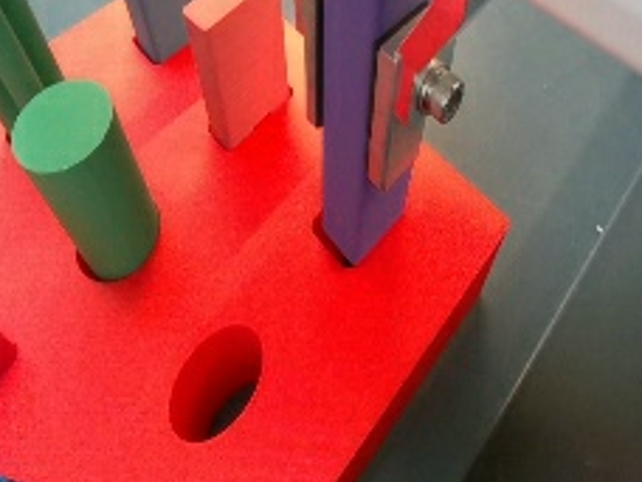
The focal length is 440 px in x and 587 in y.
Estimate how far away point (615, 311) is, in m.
0.18
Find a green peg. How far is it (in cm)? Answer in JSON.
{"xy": [83, 181], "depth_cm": 14.3}
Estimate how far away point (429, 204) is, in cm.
19.3
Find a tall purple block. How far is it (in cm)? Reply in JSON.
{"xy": [364, 85], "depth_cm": 12.6}
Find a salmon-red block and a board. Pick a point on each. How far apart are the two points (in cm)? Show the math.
Salmon-red block: at (240, 52), depth ~ 18.2 cm
Board: at (404, 311), depth ~ 17.1 cm
Offset across the image ~ 10.2 cm
Depth offset = 18.2 - 17.1 = 1.1 cm
Distance = sqrt(offset across the image**2 + depth offset**2) = sqrt(10.2**2 + 1.1**2) = 10.3 cm
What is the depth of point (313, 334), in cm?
16.7
